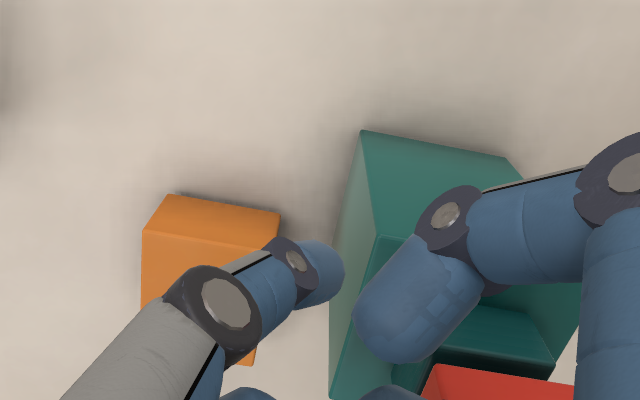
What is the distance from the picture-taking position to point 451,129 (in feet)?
0.986

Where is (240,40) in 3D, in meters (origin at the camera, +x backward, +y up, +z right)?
(-0.278, 0.095, -0.048)

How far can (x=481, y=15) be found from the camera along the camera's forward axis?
268 millimetres

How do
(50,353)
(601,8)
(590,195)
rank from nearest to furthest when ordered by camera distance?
(590,195)
(601,8)
(50,353)

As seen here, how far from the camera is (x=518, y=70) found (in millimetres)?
282

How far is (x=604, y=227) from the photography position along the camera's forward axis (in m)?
0.061

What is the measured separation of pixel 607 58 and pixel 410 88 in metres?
0.117

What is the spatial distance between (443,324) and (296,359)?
33.5 cm

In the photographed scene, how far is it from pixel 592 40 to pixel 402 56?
0.364 ft

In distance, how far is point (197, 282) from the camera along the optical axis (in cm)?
7.9

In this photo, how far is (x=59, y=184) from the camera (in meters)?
0.326

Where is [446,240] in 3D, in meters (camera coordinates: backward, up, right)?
(-0.085, -0.007, 0.023)

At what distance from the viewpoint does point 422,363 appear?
180mm

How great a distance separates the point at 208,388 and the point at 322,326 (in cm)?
32.5

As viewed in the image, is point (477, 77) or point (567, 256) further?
point (477, 77)

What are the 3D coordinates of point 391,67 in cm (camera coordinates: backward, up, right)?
(-28.3, 8.1, 4.4)

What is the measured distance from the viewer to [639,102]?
0.951 ft

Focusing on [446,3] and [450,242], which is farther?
[446,3]

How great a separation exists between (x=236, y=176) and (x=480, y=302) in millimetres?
184

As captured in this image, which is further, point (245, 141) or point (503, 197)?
point (245, 141)

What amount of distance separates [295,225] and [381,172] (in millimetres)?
111

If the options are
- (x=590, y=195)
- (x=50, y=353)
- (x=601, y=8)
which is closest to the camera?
(x=590, y=195)

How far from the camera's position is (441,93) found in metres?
0.290
